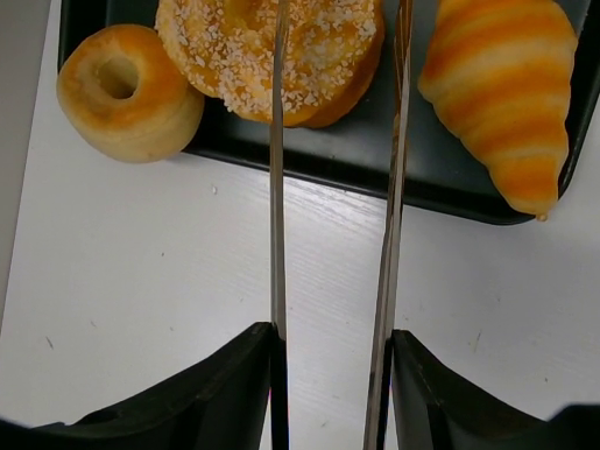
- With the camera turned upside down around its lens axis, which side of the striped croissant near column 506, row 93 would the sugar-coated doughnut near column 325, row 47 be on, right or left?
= right
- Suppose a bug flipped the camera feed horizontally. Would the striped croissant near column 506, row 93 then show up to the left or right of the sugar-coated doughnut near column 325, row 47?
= left
